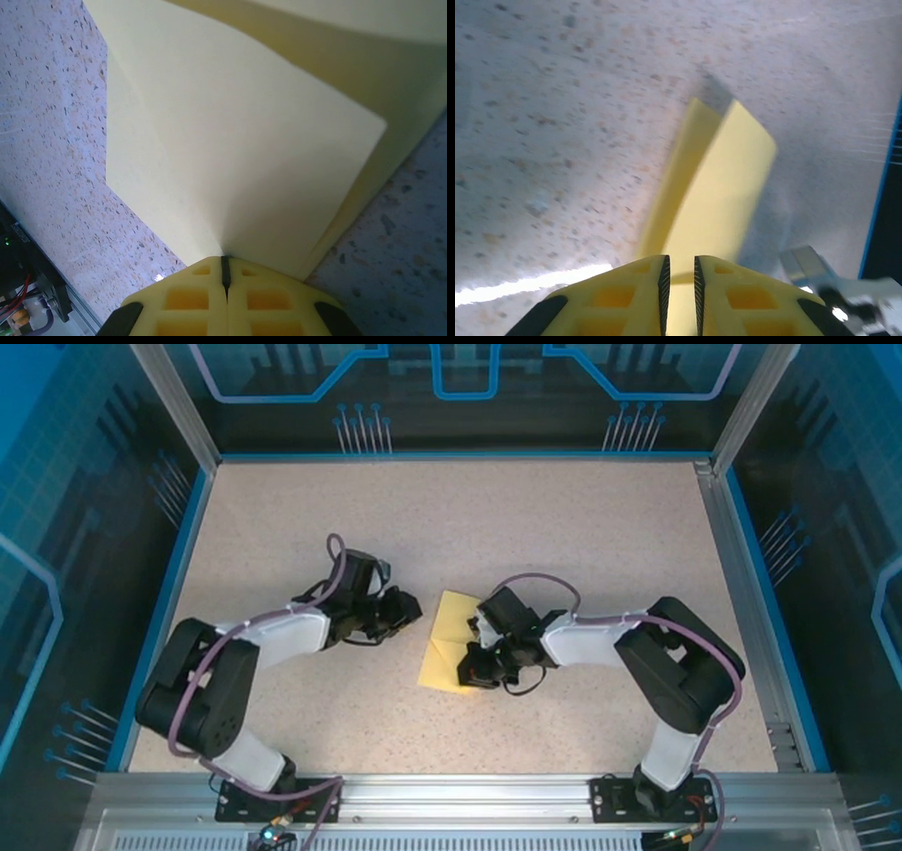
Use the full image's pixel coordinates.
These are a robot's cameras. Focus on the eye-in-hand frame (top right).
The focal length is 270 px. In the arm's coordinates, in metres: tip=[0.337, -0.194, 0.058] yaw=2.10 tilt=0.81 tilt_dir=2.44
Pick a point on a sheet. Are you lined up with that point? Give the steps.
Sheet: at (720, 182)
Where the gripper would land if it went straight down: (608, 222)
Gap right in the picture ≈ 0.072 m
Gap up in the picture ≈ 0.008 m
Picture right, in the arm's axes = (cos(yaw), sin(yaw)) = (cos(2.10), sin(2.10)) = (-0.505, 0.863)
Picture up, in the arm's axes = (-sin(yaw), cos(yaw)) = (-0.863, -0.505)
Move = gap right × picture right + gap up × picture up = 0.072 × (-0.505, 0.863) + 0.008 × (-0.863, -0.505) = (-0.043, 0.058) m
New position = tip + move = (0.337, -0.194) + (-0.043, 0.058) = (0.294, -0.136) m
Length of the move = √((-0.043)² + 0.058²) = 0.072 m
Lined up (within 0.02 m)? 0.072 ≥ 0.02, so no
